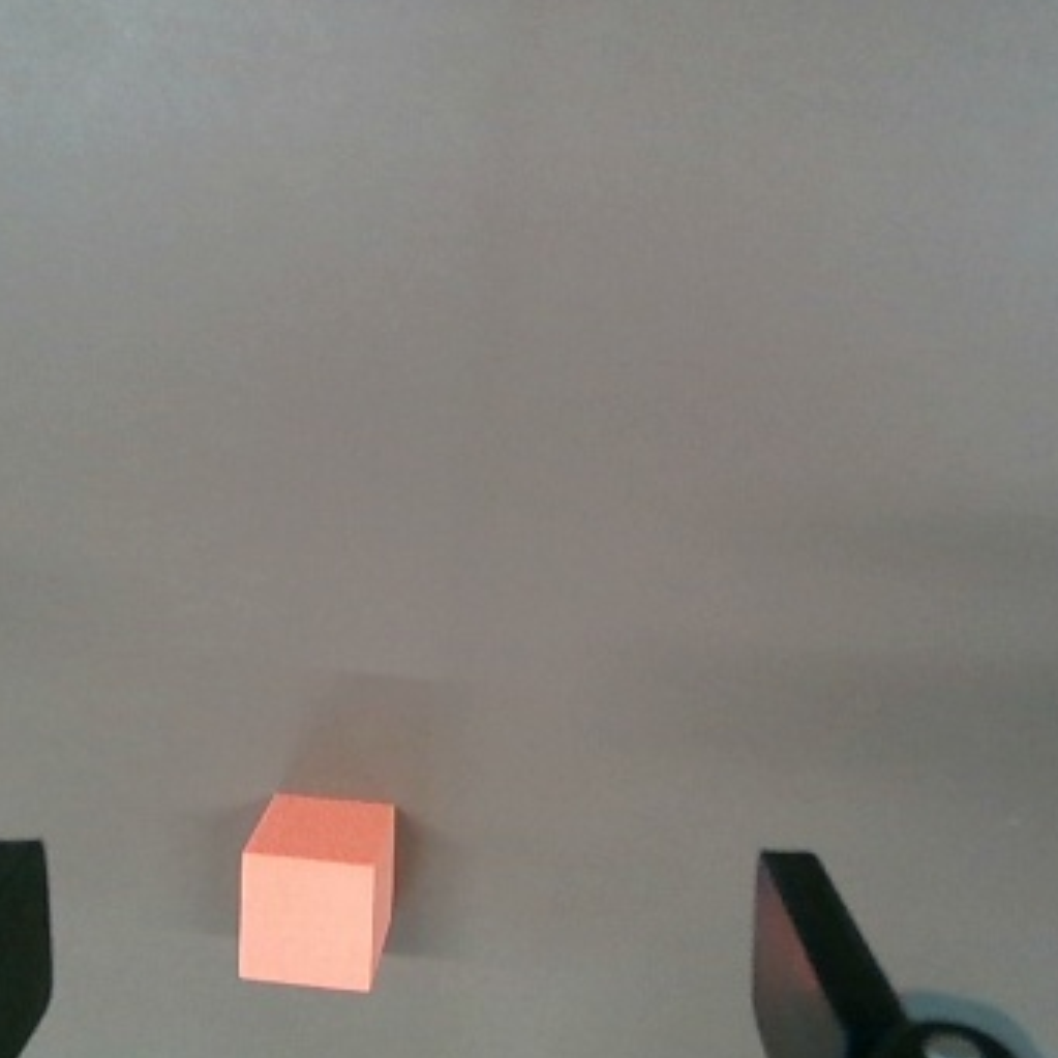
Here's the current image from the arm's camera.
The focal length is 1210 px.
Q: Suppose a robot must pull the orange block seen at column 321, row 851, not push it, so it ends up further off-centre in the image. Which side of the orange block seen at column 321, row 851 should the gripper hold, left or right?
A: left
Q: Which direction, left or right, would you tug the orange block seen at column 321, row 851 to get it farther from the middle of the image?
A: left
